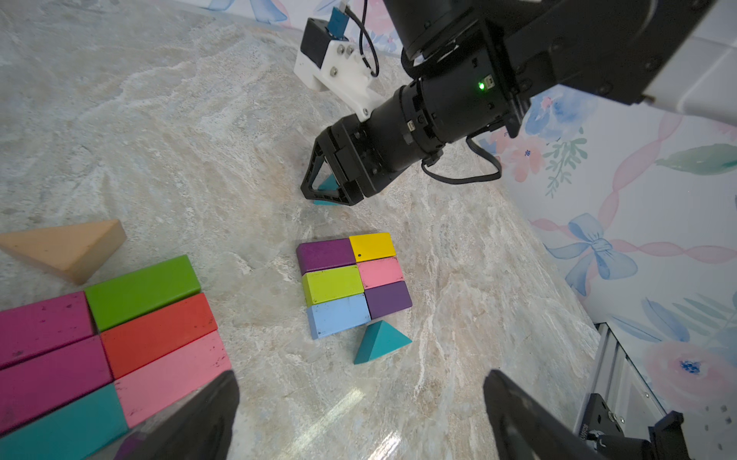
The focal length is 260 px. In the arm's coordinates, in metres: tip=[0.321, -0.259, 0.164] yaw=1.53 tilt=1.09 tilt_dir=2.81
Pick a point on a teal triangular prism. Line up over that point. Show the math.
Teal triangular prism: pixel (379, 343)
Where the gripper would land: (273, 391)
Offset right in the picture ~ 0.087 m
Offset up in the picture ~ 0.037 m
Picture right, in the arm's axes = (cos(yaw), sin(yaw)) = (cos(1.53), sin(1.53)) = (0.041, 0.999)
Picture up, in the arm's axes = (-sin(yaw), cos(yaw)) = (-0.999, 0.041)
Move = offset right * picture right + offset up * picture up = 0.087 * (0.041, 0.999) + 0.037 * (-0.999, 0.041) = (-0.033, 0.088) m
Target = tip + move = (0.321, -0.259) + (-0.033, 0.088) = (0.288, -0.171) m
Distance to move = sqrt((-0.033)**2 + 0.088**2) = 0.094 m
Lined up before the move (within 0.02 m)? 0.094 >= 0.02, so no
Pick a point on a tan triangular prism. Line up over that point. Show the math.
Tan triangular prism: pixel (68, 248)
Where the gripper would land: (273, 391)
Offset right in the picture ~ -0.145 m
Offset up in the picture ~ 0.071 m
Picture right, in the arm's axes = (cos(yaw), sin(yaw)) = (cos(1.53), sin(1.53)) = (0.041, 0.999)
Picture up, in the arm's axes = (-sin(yaw), cos(yaw)) = (-0.999, 0.041)
Move = offset right * picture right + offset up * picture up = -0.145 * (0.041, 0.999) + 0.071 * (-0.999, 0.041) = (-0.077, -0.142) m
Target = tip + move = (0.321, -0.259) + (-0.077, -0.142) = (0.244, -0.401) m
Distance to move = sqrt((-0.077)**2 + (-0.142)**2) = 0.162 m
Lined up before the move (within 0.02 m)? 0.162 >= 0.02, so no
